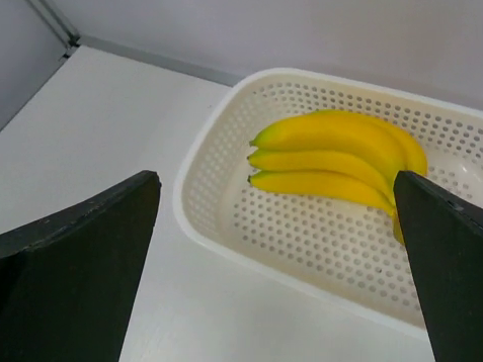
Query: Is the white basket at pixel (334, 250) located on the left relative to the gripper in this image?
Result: no
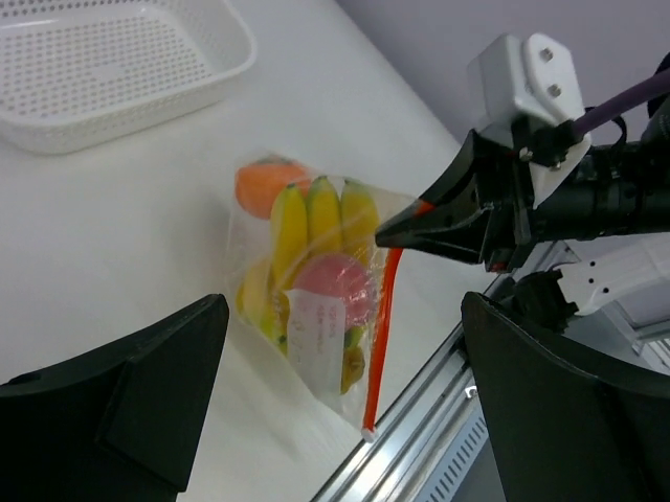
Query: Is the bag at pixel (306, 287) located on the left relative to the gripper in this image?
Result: yes
